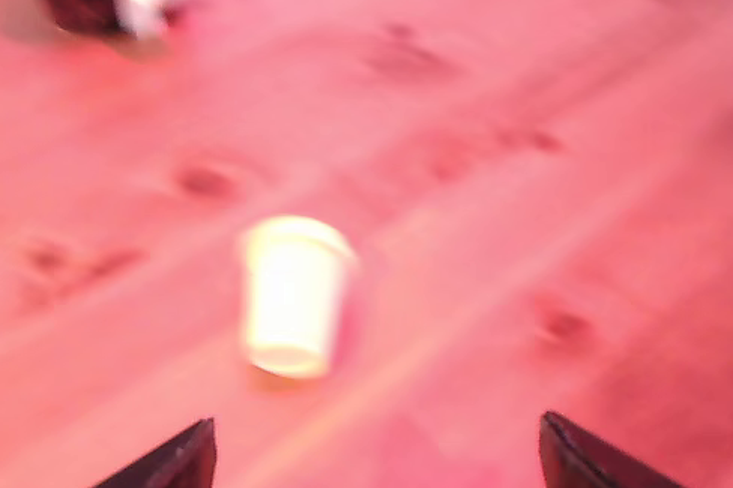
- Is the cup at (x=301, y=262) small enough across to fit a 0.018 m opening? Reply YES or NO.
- NO.
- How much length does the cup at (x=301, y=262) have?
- close to 0.050 m
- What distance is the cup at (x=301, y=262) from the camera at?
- Estimated at 0.209 m.
